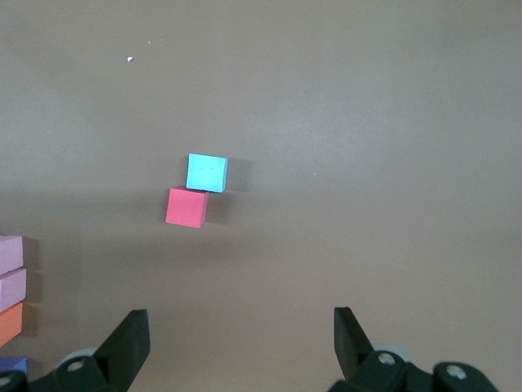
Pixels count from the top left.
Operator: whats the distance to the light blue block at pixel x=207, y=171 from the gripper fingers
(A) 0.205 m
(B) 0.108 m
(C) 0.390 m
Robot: C
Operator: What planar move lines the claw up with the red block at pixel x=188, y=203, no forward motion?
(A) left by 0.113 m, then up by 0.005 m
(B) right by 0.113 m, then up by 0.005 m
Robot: A
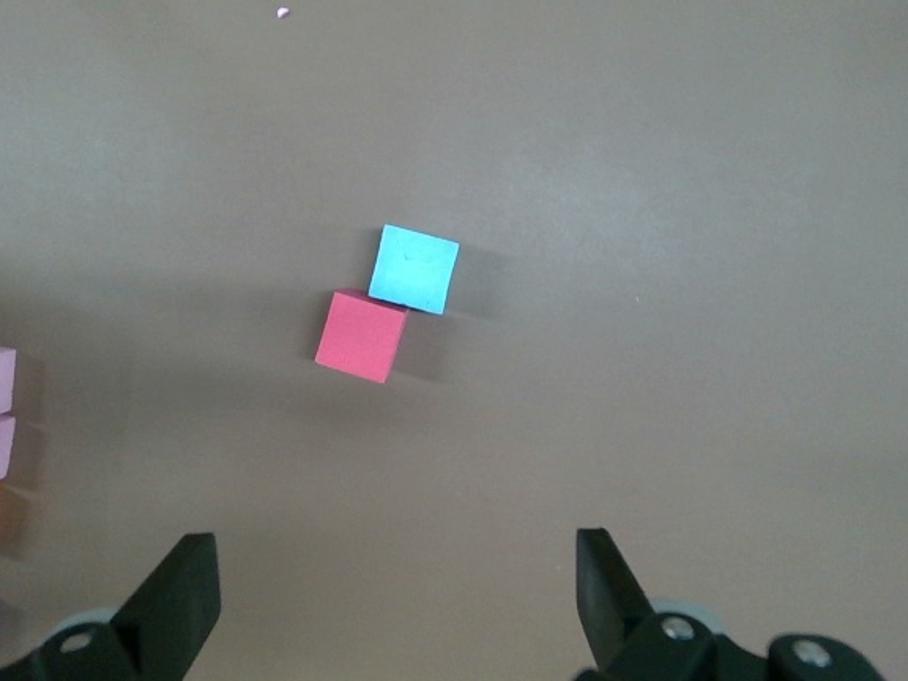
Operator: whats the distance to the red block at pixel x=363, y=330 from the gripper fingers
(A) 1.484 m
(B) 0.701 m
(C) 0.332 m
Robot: C
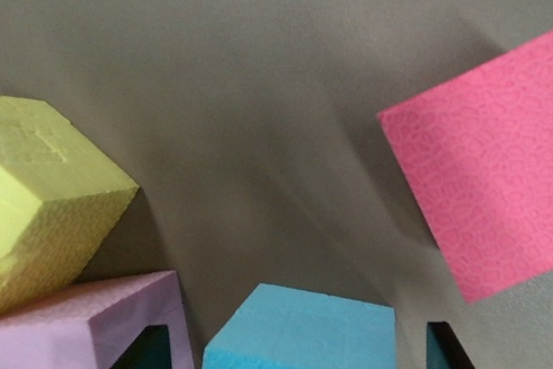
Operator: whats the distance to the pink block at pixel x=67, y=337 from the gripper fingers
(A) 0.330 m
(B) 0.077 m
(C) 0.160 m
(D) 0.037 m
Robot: B
